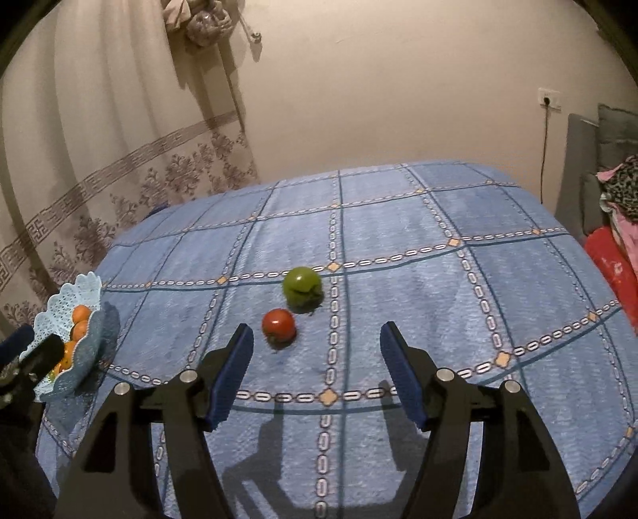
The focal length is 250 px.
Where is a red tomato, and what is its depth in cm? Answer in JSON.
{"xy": [278, 323], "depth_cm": 17.8}
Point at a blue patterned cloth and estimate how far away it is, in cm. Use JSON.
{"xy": [446, 251], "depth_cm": 21.6}
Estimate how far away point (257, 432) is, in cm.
13.3
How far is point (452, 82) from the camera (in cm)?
69.7
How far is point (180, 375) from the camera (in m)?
0.070
